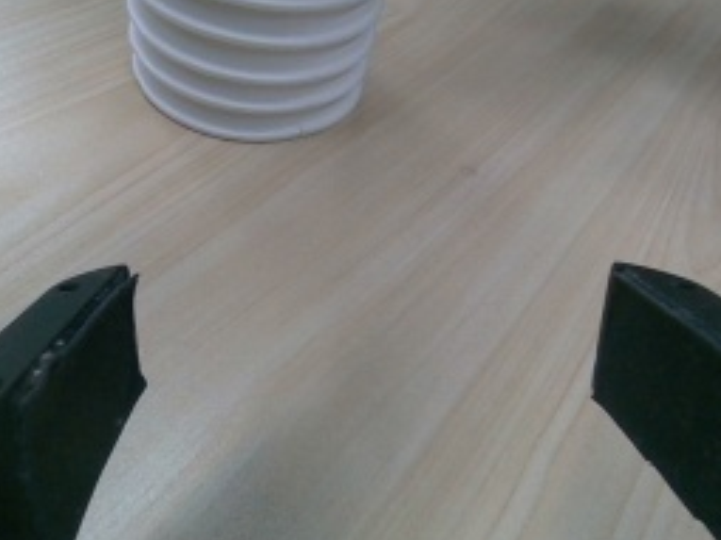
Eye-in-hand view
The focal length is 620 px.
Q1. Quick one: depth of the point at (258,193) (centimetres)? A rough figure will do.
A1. 19

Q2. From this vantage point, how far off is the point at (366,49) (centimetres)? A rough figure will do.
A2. 21

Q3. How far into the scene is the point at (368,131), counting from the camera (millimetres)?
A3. 225

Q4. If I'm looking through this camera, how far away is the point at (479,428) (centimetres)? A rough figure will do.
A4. 16

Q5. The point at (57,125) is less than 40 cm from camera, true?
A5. Yes.

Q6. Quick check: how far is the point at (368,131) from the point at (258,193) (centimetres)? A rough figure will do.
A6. 5

